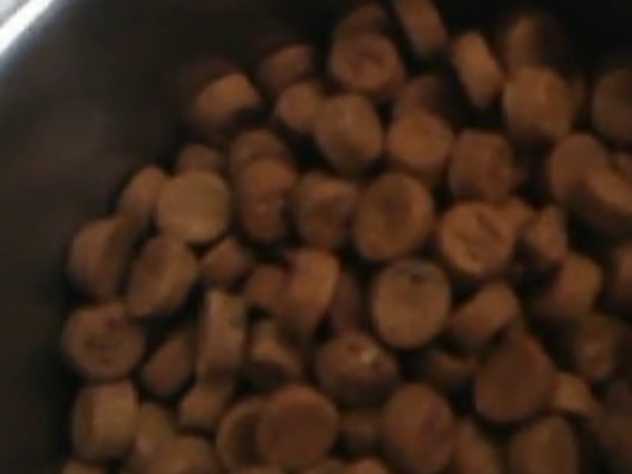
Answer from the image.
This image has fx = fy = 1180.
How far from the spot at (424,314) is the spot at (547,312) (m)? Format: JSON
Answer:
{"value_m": 0.011}
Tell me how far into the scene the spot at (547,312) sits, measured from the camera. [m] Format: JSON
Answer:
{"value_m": 0.096}
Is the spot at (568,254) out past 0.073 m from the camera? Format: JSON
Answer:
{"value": true}
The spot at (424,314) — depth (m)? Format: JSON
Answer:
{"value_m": 0.092}
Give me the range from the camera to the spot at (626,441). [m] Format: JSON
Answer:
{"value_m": 0.080}
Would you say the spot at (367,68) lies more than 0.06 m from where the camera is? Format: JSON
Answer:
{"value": true}
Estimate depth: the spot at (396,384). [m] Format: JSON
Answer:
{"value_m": 0.090}
